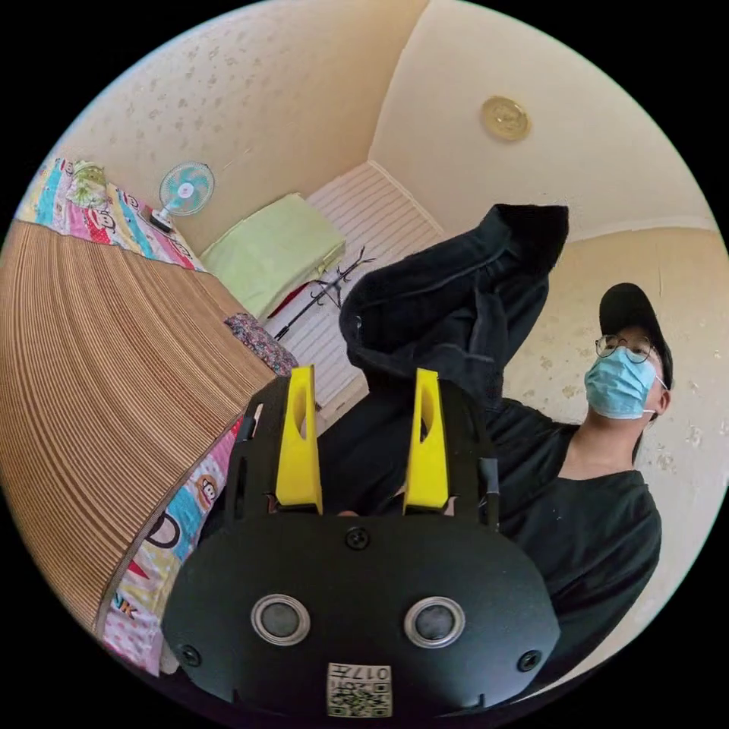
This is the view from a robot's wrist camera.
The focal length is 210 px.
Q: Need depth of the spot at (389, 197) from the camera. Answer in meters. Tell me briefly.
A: I'd estimate 2.40 m.
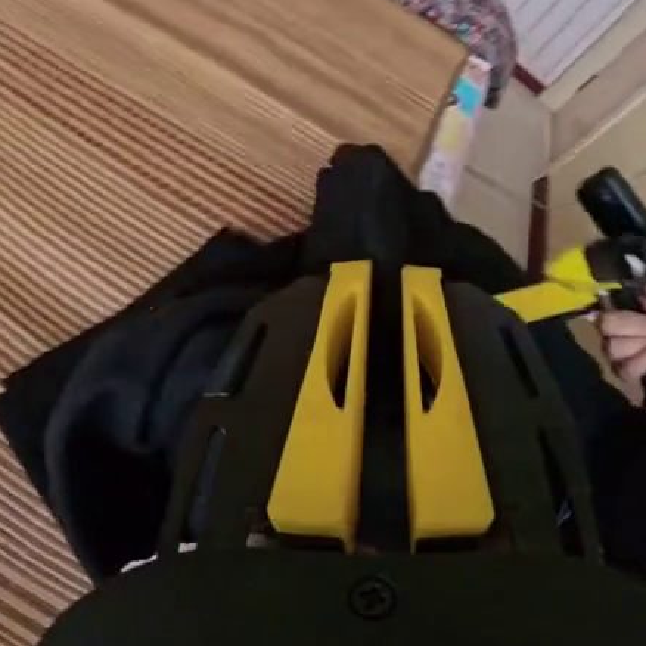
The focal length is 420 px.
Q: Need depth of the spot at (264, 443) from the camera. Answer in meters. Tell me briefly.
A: I'd estimate 0.08 m.
